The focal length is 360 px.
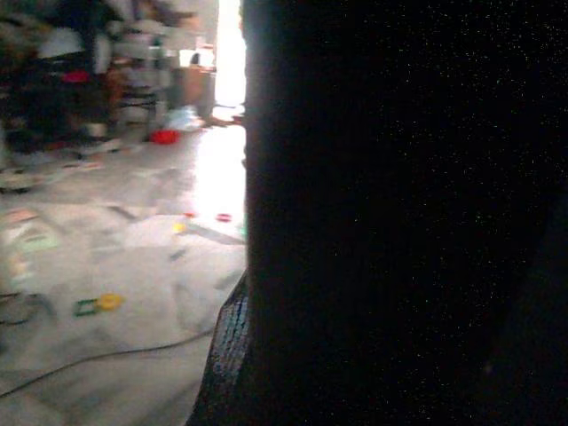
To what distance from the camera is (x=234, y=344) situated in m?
0.07

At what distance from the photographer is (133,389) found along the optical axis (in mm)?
921

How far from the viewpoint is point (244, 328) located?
2.69 inches

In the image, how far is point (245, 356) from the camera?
62mm

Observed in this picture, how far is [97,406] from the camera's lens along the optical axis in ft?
2.88

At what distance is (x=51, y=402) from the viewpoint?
0.88 m

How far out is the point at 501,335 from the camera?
0.202 ft

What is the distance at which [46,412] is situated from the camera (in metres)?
0.86
